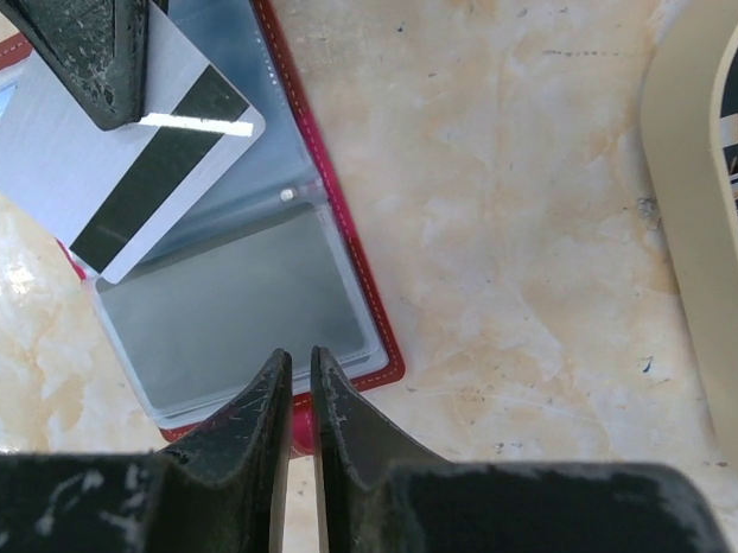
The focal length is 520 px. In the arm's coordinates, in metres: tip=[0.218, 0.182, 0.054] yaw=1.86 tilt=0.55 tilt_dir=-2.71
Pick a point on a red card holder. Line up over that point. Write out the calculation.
Red card holder: at (12, 50)
Going straight down, the gripper lands at: (310, 320)
Offset right in the picture ≈ -0.102 m
Offset up in the picture ≈ 0.088 m
Picture right, in the arm's axes = (cos(yaw), sin(yaw)) = (cos(1.86), sin(1.86)) = (-0.285, 0.958)
Picture up, in the arm's axes = (-sin(yaw), cos(yaw)) = (-0.958, -0.285)
Move = offset right × picture right + offset up × picture up = -0.102 × (-0.285, 0.958) + 0.088 × (-0.958, -0.285) = (-0.055, -0.123) m
New position = tip + move = (0.218, 0.182) + (-0.055, -0.123) = (0.163, 0.059) m
Length of the move = √((-0.055)² + (-0.123)²) = 0.135 m
Lined up before moving (within 0.02 m)? 0.135 ≥ 0.02, so no
